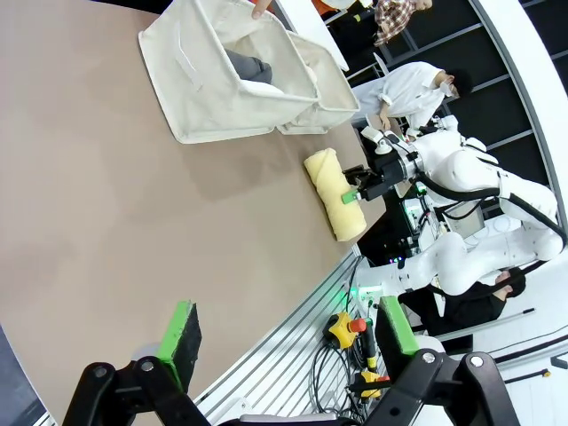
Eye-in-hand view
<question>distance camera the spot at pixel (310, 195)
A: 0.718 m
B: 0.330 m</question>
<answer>A</answer>
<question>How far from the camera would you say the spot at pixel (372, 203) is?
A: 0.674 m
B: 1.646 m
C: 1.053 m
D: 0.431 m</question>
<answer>C</answer>
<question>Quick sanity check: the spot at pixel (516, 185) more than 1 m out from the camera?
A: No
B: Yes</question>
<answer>A</answer>
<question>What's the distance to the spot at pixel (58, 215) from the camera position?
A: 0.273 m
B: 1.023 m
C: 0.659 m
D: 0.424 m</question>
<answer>A</answer>
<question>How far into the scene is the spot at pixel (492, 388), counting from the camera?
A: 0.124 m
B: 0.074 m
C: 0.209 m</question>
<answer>B</answer>
